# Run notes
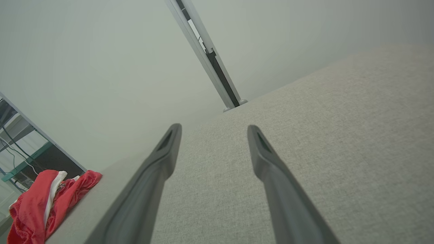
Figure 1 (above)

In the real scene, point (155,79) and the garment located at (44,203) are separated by 54 centimetres, point to point.
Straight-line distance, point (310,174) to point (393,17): 76 centimetres.
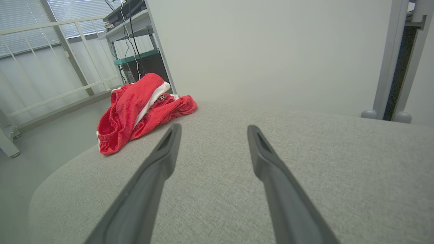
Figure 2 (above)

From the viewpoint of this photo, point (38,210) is 27 centimetres away.
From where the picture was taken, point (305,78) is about 58 centimetres away.
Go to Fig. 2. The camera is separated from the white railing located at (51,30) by 192 centimetres.
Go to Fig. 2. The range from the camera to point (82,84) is 233 centimetres.
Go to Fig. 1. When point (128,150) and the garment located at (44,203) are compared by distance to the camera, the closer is the garment located at (44,203).
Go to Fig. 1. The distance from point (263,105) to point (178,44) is 46 centimetres.
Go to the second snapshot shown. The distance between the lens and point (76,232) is 21 centimetres.
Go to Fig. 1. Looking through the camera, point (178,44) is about 65 centimetres away.
